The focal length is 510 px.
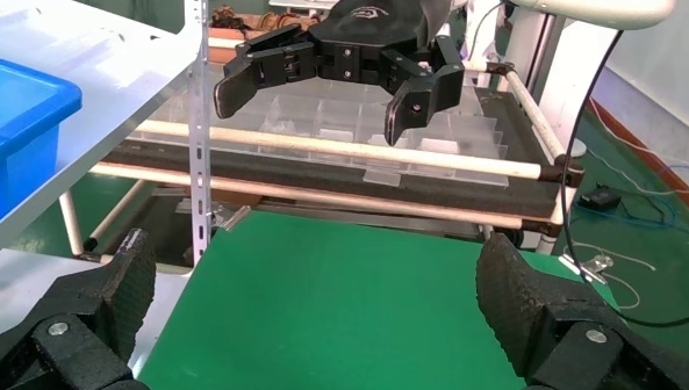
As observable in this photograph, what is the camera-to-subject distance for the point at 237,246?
2.466ft

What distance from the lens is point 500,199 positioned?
95.8 cm

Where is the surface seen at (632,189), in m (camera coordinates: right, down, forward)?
(1.397, -0.020, 2.622)

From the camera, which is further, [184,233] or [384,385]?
[184,233]

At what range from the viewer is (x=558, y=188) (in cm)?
96.9

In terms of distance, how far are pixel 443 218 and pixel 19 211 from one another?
31.17 inches

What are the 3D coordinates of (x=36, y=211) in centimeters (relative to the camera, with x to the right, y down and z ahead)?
(-21.0, 1.1, 32.4)

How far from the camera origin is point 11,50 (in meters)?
0.523

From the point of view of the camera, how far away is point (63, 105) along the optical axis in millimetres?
309

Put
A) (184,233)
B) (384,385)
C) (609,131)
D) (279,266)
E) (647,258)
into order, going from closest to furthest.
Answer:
(384,385) < (279,266) < (184,233) < (647,258) < (609,131)

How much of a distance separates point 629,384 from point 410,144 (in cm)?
94.5

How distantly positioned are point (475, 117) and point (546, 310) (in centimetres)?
112.4

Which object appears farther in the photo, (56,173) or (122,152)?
(122,152)

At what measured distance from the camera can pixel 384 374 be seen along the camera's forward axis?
58.6cm

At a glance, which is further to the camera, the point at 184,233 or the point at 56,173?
the point at 184,233

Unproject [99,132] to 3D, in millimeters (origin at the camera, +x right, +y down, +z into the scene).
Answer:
(-206, -52, 408)

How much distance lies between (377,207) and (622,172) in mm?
2257

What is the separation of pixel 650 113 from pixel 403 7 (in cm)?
297.7

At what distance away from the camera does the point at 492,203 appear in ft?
3.154

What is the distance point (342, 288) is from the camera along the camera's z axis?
2.301 feet

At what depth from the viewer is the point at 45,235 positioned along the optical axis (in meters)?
1.477

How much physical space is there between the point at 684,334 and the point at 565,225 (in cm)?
121.0

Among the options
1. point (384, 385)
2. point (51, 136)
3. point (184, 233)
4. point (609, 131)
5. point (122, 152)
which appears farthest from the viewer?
point (609, 131)
